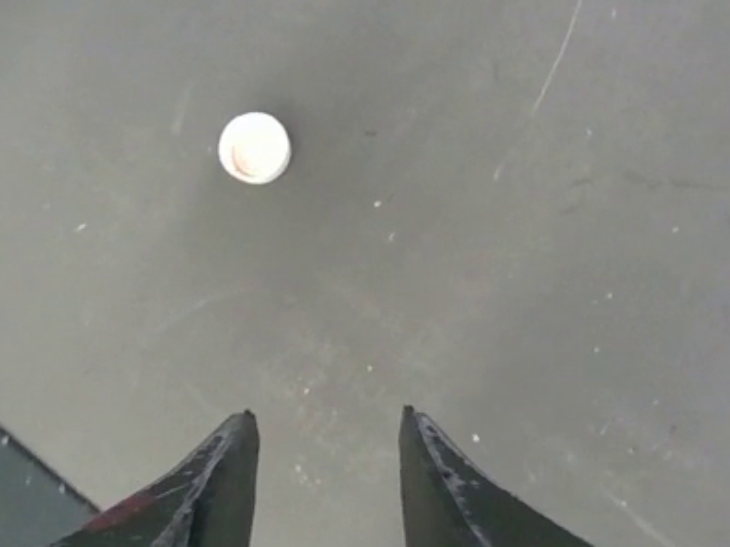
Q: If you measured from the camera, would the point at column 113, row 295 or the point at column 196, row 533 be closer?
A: point at column 196, row 533
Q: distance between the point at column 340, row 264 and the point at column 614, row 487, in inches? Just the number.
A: 6.0
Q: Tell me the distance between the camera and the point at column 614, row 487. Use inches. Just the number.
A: 11.9
